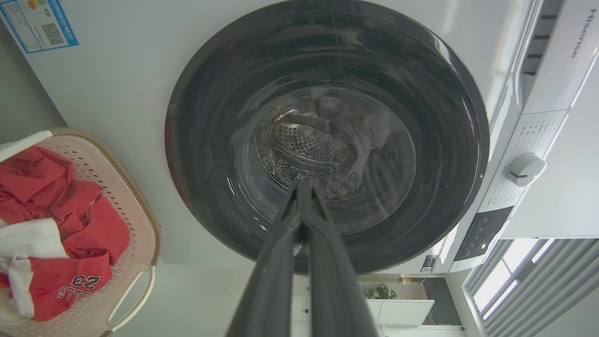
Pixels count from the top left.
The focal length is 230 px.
From where the camera sits, does point x=154, y=302 lie nearer than point x=206, y=93? Return JSON. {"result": false}
Which sits closer to the camera, point x=128, y=140 or point x=507, y=62, in this frame? Return JSON. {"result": "point x=507, y=62"}
How much distance separates the camera from point x=519, y=186? Give it in meters. Return JSON. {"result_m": 0.361}
Next, the distance between point x=128, y=140 and point x=227, y=92. Give it in meters. Return JSON. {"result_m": 0.213}
